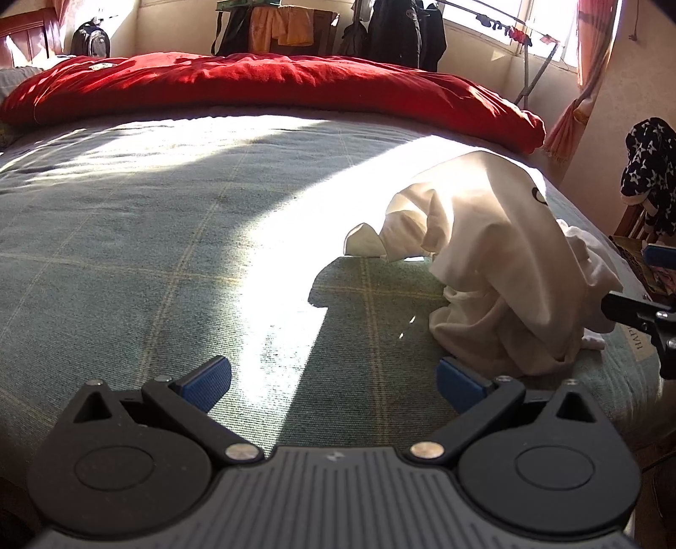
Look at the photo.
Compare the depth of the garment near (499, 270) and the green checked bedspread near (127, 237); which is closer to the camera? garment
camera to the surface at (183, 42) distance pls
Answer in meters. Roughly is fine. 1.62
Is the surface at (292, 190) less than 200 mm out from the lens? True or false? false
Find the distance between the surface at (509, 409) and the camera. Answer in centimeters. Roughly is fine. 7
